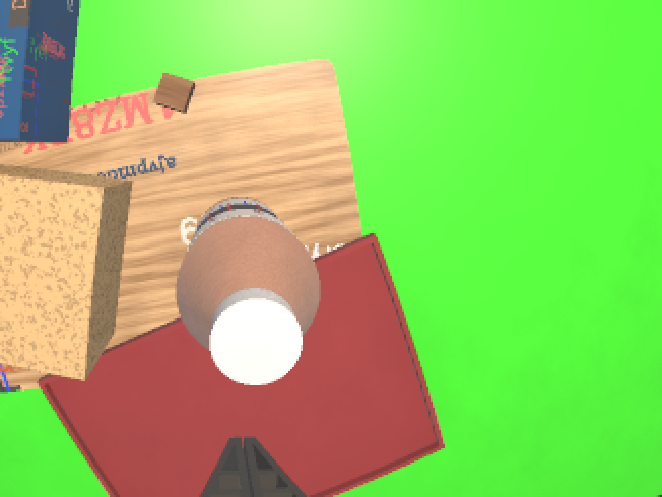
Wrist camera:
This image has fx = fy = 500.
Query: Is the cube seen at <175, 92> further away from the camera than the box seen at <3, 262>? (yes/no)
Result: yes
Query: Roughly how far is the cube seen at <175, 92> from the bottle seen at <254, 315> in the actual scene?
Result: approximately 20.8 cm
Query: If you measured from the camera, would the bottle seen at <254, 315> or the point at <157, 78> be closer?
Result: the bottle seen at <254, 315>
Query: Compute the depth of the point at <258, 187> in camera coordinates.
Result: approximately 34.8 cm
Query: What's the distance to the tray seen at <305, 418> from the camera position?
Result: approximately 38.4 cm
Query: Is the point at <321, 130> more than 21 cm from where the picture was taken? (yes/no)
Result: yes
